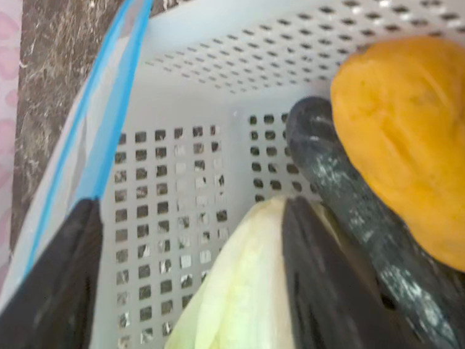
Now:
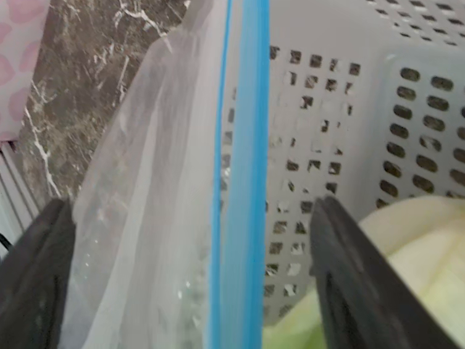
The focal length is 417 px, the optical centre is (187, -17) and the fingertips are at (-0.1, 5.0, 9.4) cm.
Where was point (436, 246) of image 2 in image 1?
[243, 234]
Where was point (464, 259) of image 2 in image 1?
[256, 236]
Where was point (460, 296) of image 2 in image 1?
[253, 262]
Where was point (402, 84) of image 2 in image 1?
[251, 130]
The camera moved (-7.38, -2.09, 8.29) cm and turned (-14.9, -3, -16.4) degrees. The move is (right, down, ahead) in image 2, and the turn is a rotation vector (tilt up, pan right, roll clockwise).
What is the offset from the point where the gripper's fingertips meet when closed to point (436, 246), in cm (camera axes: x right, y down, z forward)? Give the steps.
Same point in image 1: (243, 234)
Lens distortion: small
Without the rotation = (243, 234) rotated by (14.9, 3, 16.4) degrees = (207, 113)
Shift in x = 207 − 436 = -229 px
Pixels from centre = 207 − 187 = 20 px
Depth = (focal length × move right − pixels from centre × move ahead) / shift = (417 × (-7.38) − 20 × 8.29) / (-229) = (-3077.46 − 165.8) / (-229) = -3243.26 / (-229) = 14.2 cm
Right of the camera ≈ 8.5 cm
Down from the camera ≈ 8.4 cm
From the fingertips = (right, down, depth) − fingertips = (8.5, 8.4, 14.2) − (-0.1, 5.0, 9.4) = (8.6, 3.4, 4.8) cm
Would closing now pinch that exact spot? no
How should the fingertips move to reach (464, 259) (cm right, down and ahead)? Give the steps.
Same point in image 1: (256, 236)
Lens distortion: small
Without the rotation = (256, 236) rotated by (14.9, 3, 16.4) degrees = (217, 118)
Shift in x = 217 − 464 = -247 px
Pixels from centre = 217 − 187 = 30 px
Depth = (focal length × move right − pixels from centre × move ahead) / shift = (417 × (-7.38) − 30 × 8.29) / (-247) = (-3077.46 − 248.7) / (-247) = -3326.16 / (-247) = 13.5 cm
Right of the camera ≈ 9.0 cm
Down from the camera ≈ 8.4 cm
From the fingertips = (right, down, depth) − fingertips = (9.0, 8.4, 13.5) − (-0.1, 5.0, 9.4) = (9.1, 3.4, 4.1) cm
Would closing now pinch that exact spot? no
